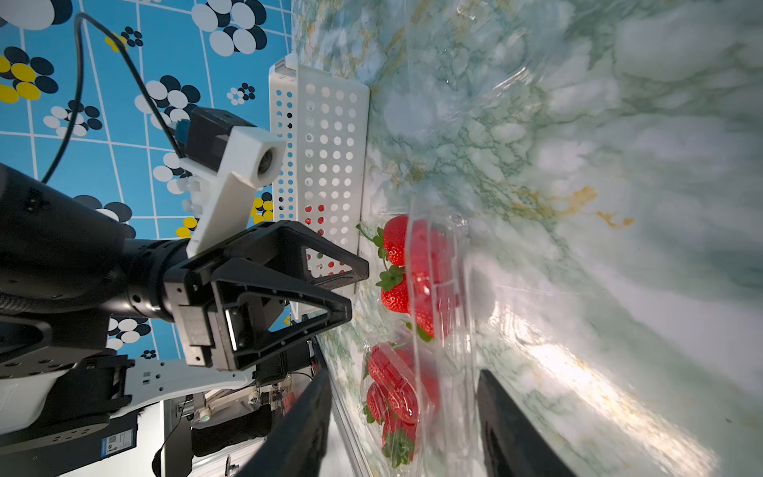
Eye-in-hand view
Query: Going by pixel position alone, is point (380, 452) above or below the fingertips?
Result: below
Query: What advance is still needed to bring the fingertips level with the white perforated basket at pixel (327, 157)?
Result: 0.229 metres
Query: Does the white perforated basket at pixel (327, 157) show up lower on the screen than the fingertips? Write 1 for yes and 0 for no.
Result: 0
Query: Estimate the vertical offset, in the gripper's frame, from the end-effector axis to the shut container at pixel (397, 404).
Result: down: 0.133 metres
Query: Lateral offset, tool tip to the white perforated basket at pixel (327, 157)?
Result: left: 0.077 metres
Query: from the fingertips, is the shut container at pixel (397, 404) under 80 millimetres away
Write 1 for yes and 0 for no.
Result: 0
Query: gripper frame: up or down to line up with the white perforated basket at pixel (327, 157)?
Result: up
